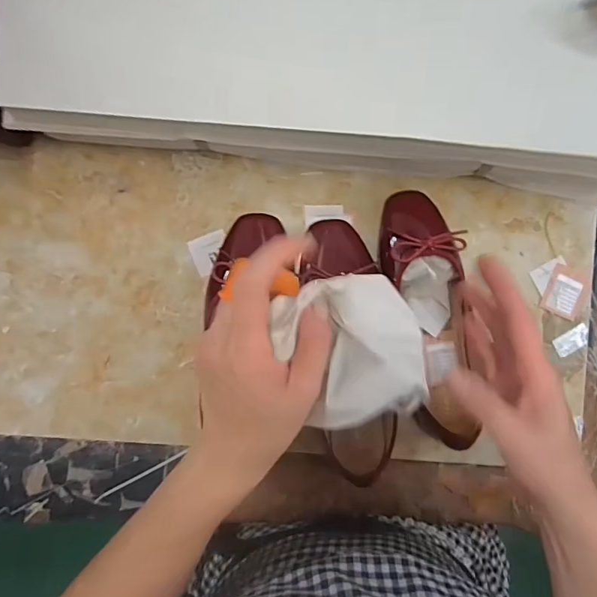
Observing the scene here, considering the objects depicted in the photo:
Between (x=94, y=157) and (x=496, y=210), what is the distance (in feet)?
1.293

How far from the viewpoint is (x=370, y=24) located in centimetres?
47.4

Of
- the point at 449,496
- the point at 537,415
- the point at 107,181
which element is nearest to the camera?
the point at 537,415

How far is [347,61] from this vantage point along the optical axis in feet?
1.600

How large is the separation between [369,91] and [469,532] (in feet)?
1.611

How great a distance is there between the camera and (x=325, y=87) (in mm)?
499

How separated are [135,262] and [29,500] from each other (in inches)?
9.91

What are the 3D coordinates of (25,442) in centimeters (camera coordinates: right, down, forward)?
(-26.3, 14.3, 44.6)

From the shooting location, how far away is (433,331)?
1.297ft

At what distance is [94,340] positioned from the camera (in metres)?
0.438

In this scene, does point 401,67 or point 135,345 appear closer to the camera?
point 135,345

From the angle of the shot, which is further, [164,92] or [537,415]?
[164,92]

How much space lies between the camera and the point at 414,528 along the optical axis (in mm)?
402

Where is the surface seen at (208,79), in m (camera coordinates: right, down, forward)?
(-0.087, -0.215, 0.480)

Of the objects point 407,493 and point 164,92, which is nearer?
point 407,493

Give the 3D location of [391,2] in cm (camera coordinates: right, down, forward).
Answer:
(9.5, -28.9, 46.4)

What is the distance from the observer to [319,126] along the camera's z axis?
51.5cm

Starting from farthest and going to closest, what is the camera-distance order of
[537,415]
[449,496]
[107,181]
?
[107,181], [449,496], [537,415]

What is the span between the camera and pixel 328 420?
0.259m

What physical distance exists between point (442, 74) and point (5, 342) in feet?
1.665

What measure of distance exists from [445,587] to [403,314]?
0.187m

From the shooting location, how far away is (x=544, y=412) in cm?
24.7

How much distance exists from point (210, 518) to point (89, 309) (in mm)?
246
